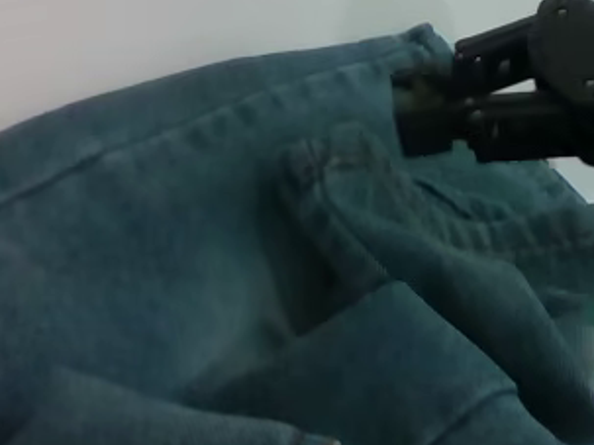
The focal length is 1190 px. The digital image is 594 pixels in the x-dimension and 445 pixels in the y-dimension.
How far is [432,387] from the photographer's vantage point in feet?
1.09

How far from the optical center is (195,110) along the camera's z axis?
425 millimetres

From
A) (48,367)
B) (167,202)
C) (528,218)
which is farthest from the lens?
(528,218)

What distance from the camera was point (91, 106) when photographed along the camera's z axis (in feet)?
1.31

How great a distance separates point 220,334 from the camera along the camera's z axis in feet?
1.21

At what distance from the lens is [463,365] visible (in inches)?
13.17

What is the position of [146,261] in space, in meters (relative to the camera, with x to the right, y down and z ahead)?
(-0.046, 0.012, 0.371)

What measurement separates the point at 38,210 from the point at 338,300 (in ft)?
0.33

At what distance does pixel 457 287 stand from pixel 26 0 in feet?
0.59

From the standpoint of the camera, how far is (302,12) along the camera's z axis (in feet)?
1.67

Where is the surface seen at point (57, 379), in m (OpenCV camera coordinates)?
(-0.060, 0.040, 0.314)

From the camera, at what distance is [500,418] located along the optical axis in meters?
0.33

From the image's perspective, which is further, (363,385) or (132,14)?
(132,14)

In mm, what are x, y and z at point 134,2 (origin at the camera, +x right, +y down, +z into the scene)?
(-60, -82, 454)

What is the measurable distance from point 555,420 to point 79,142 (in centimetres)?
17.1

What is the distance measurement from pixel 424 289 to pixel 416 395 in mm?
48

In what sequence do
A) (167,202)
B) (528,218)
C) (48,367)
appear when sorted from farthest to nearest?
(528,218) > (167,202) > (48,367)

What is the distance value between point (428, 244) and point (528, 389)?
5.7 cm

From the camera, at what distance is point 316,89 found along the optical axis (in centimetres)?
47.2

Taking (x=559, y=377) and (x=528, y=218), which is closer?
(x=559, y=377)

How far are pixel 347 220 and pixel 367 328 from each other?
0.05m

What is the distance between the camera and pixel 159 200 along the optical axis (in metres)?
0.39

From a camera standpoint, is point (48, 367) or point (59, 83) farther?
point (59, 83)
